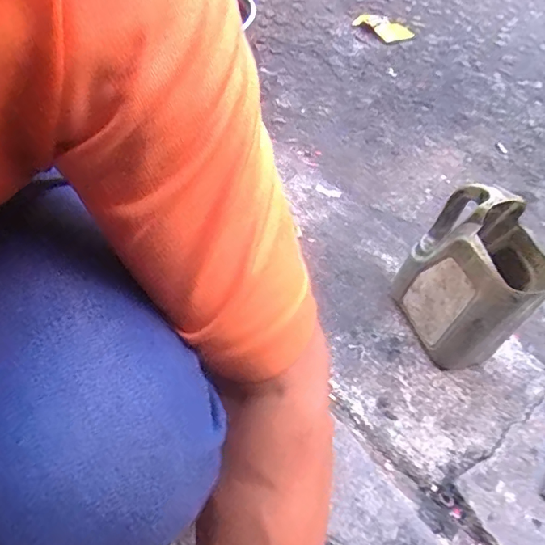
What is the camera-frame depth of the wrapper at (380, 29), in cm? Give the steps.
Opposite edges: (359, 15), (409, 40)
True size parallel to the image plane ≈ 14.7 cm
Size in the image = √((409 - 359)² + (40 - 15)²) = 56 px
Focal length ≈ 470 px
Depth = focal length × true size / size in the image = 470 × 14.7 / 56 = 123.4 cm
